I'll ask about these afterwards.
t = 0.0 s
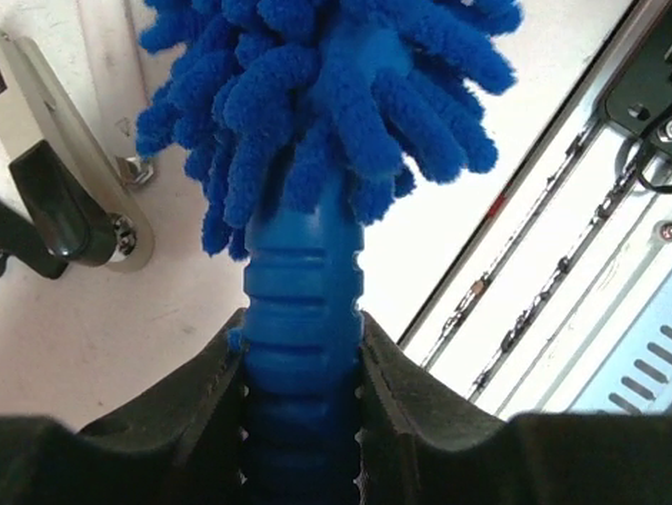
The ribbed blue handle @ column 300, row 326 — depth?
11.4 cm
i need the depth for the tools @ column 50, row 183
27.2 cm
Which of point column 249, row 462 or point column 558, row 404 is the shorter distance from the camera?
Point column 249, row 462
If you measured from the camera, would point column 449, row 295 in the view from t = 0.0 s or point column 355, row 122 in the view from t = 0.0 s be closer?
Point column 355, row 122 in the view from t = 0.0 s
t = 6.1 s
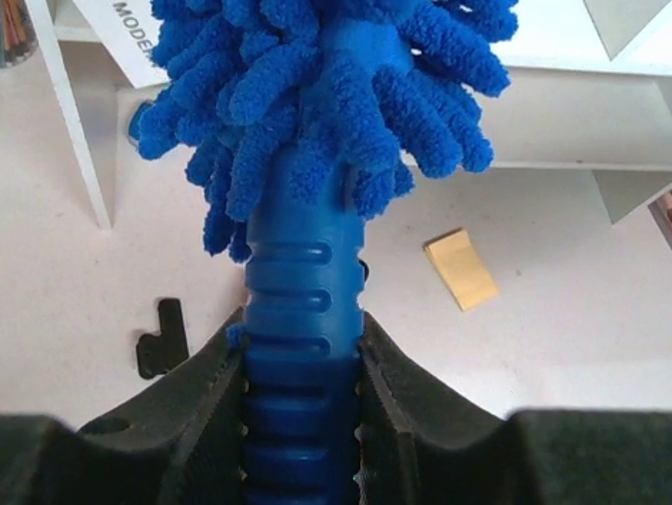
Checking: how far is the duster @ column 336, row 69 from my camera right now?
9.9 cm
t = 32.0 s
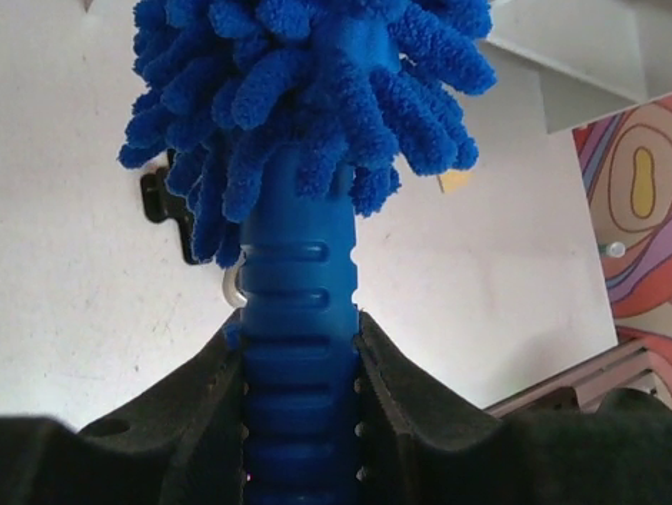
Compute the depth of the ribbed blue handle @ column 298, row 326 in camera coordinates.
10.8 cm
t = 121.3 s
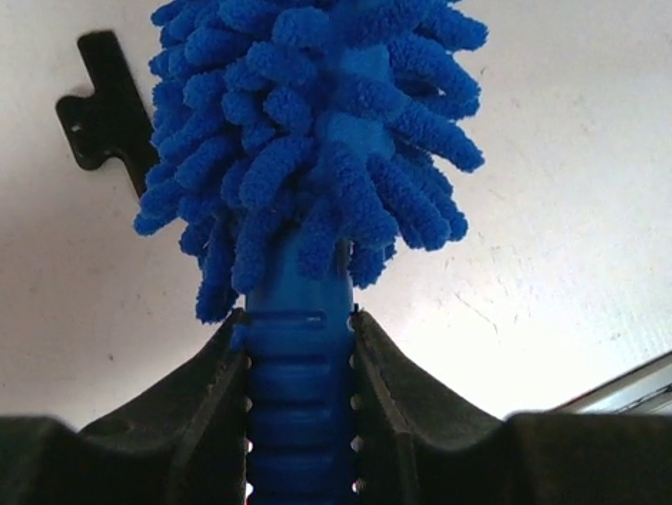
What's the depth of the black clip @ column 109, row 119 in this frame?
28.8 cm
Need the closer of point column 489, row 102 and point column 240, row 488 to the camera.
Point column 240, row 488
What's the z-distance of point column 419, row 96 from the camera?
12.5 cm
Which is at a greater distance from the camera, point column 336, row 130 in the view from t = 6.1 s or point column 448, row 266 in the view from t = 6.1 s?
Point column 448, row 266 in the view from t = 6.1 s
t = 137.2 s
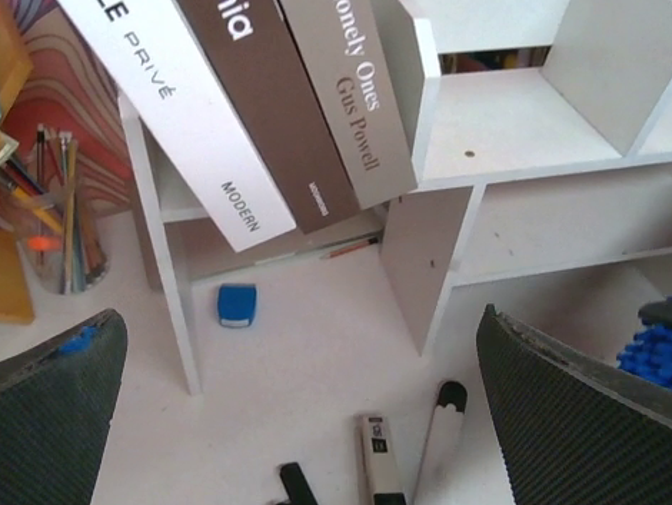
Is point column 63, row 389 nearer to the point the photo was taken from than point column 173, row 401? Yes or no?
Yes
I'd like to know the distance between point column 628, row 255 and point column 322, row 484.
37.2 cm
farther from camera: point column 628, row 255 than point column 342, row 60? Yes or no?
Yes
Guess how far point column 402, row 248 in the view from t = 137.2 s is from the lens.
62.3 cm
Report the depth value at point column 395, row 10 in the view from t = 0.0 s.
10.6 cm
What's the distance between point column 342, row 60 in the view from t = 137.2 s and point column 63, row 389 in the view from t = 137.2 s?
24.8 cm
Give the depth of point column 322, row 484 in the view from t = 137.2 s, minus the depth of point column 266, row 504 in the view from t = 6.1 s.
40.8 cm
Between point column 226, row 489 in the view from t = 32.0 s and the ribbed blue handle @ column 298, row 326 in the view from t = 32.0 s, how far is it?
3.3 cm
